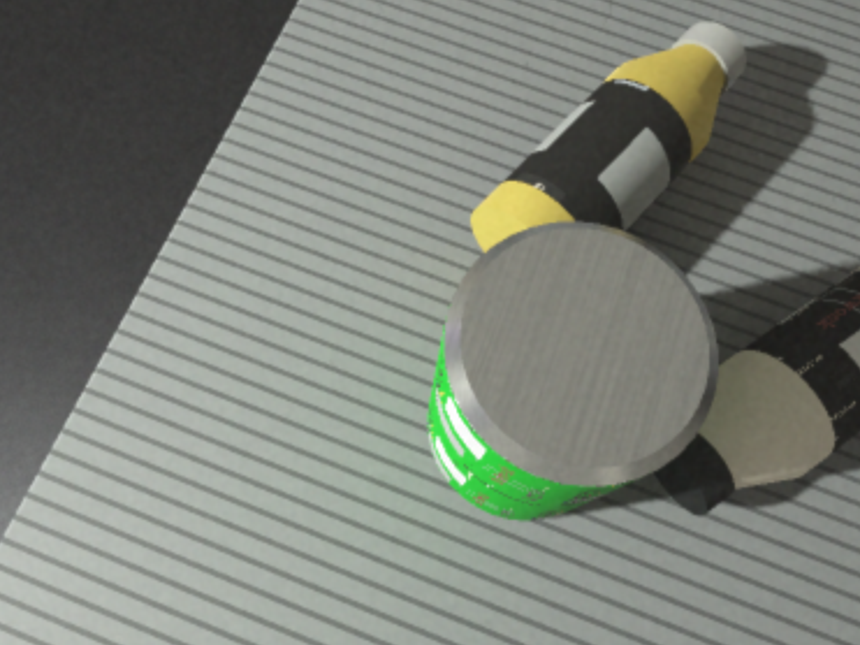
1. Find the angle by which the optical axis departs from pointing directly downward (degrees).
19
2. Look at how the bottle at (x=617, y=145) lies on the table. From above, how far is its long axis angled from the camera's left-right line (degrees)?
48
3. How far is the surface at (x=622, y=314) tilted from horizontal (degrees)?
0
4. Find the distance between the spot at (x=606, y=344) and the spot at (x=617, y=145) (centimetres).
11.9
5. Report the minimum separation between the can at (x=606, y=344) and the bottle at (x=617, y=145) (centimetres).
1.1
